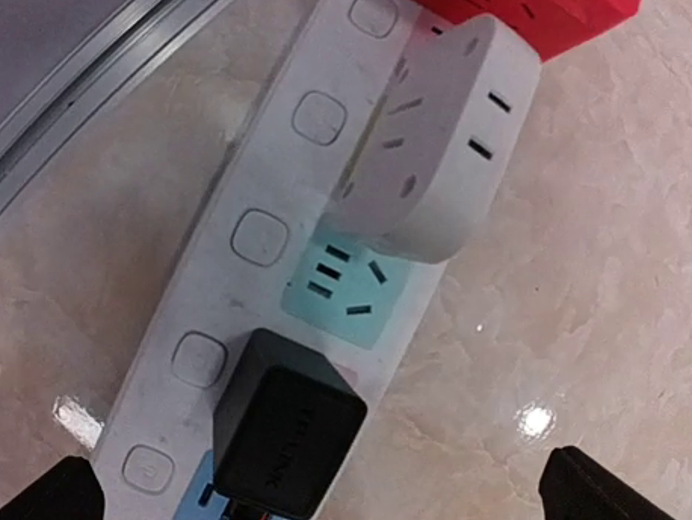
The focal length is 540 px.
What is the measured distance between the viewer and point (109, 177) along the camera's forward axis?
0.580ft

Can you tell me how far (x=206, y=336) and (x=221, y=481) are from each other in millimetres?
54

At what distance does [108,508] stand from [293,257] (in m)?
0.106

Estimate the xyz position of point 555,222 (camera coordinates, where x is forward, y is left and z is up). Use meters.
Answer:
(0.217, -0.090, 0.015)

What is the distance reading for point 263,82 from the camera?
187 millimetres

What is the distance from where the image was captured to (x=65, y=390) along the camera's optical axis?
6.95 inches

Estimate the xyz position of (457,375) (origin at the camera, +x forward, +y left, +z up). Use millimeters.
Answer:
(210, -45, -47)

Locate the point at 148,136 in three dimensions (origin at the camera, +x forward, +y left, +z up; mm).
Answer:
(179, 71, 44)

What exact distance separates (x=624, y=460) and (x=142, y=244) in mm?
247

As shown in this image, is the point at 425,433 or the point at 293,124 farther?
the point at 425,433

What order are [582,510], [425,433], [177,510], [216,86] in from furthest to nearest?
[425,433]
[216,86]
[177,510]
[582,510]

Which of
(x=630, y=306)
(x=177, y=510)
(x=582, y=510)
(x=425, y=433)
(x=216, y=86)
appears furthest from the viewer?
(x=630, y=306)

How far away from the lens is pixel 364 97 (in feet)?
0.545

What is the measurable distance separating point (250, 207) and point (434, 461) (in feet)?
0.427

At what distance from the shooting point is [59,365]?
0.176m

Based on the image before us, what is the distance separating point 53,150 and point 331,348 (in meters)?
0.124

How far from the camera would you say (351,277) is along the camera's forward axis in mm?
167

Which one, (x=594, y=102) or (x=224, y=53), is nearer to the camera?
(x=224, y=53)

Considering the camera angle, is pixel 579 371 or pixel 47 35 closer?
pixel 47 35

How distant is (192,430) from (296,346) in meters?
0.044

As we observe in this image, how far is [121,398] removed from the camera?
0.506 feet

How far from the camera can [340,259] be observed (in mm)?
166

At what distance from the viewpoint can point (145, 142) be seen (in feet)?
0.588
